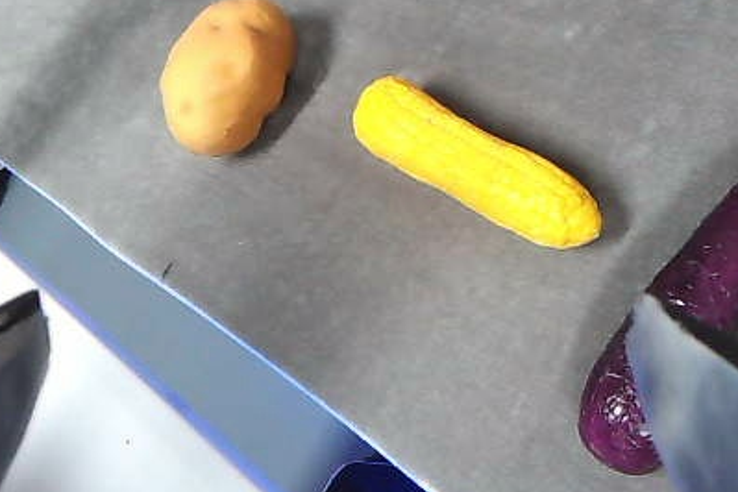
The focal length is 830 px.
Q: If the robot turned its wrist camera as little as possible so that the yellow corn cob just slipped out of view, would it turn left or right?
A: left
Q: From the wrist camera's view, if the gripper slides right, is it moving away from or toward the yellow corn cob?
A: toward
